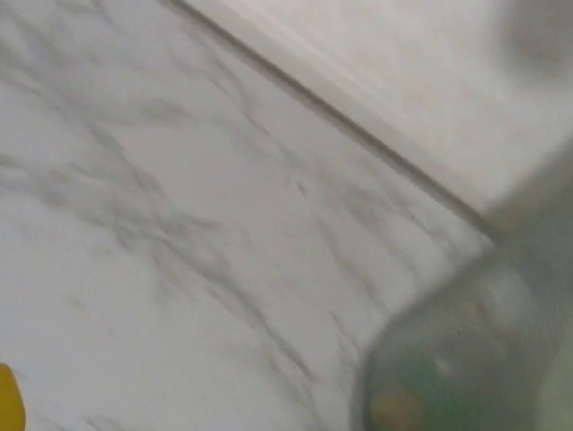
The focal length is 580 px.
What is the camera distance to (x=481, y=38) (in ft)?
1.546

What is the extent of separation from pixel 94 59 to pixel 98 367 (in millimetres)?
239

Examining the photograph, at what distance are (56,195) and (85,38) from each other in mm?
149

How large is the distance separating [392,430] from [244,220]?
0.591 feet

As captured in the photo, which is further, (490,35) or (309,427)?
(490,35)

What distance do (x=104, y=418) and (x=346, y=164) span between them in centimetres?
30.1

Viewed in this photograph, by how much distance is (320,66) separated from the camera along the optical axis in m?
0.543

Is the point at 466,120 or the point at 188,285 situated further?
the point at 466,120

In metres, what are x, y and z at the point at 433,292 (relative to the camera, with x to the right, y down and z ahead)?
(0.100, 0.053, 0.389)

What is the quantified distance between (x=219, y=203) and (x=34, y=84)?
6.02 inches

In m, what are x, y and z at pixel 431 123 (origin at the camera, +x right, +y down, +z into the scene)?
(0.139, -0.087, 0.545)

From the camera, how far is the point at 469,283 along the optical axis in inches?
13.19

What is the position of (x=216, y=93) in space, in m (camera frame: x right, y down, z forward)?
(-0.059, -0.103, 0.487)

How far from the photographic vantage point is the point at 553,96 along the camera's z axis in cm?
48.3

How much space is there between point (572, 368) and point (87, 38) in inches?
15.89

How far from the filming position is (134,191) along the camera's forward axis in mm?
399

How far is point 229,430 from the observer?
34.4cm

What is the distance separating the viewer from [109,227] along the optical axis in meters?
0.375

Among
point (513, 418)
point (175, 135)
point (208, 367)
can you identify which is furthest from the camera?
point (175, 135)

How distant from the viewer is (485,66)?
1.598 ft

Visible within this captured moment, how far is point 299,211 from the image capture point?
46.4cm

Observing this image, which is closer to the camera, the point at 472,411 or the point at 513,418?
the point at 513,418

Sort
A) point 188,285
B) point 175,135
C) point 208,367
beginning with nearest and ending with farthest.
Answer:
point 208,367 → point 188,285 → point 175,135
